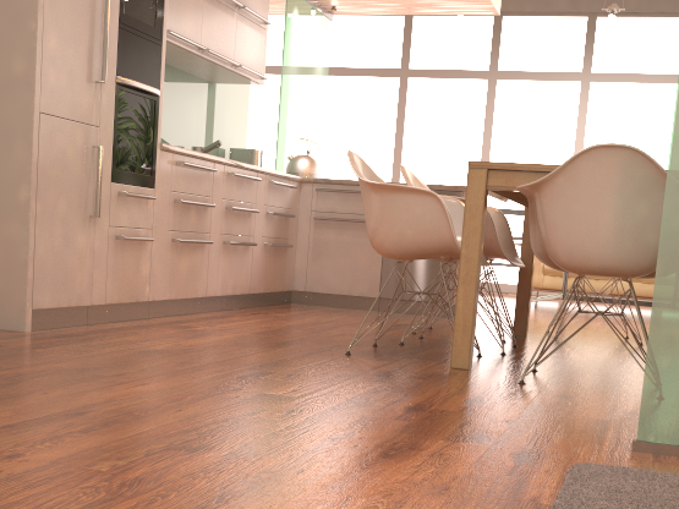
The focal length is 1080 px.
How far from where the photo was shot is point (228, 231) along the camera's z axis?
257 inches

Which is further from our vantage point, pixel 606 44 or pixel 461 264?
pixel 606 44

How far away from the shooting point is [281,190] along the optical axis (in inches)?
292

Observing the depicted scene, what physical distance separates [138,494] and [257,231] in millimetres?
5183

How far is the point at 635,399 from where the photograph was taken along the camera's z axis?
3.74m

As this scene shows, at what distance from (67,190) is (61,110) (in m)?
0.34

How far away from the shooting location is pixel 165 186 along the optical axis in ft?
18.5

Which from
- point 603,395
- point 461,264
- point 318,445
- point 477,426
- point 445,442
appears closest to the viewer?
point 318,445

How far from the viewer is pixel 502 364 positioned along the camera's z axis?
4605 millimetres

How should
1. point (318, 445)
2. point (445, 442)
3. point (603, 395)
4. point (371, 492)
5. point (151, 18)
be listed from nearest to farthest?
point (371, 492) → point (318, 445) → point (445, 442) → point (603, 395) → point (151, 18)

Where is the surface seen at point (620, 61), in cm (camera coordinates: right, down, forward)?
(304, -206, 1218)

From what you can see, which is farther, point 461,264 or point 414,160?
point 414,160

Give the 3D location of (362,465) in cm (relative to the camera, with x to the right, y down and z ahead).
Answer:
(5, 45, 226)

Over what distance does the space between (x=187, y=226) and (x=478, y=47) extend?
7397mm

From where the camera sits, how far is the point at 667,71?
1205 centimetres

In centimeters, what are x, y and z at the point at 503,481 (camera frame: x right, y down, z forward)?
(34, 47, 221)

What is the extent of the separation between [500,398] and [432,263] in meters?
4.03

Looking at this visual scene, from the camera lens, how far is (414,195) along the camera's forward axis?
14.5 ft

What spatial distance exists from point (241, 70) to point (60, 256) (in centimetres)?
307

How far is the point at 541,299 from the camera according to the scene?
9.51m

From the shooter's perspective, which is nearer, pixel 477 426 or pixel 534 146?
pixel 477 426

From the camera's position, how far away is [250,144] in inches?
526

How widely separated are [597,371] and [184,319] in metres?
2.19
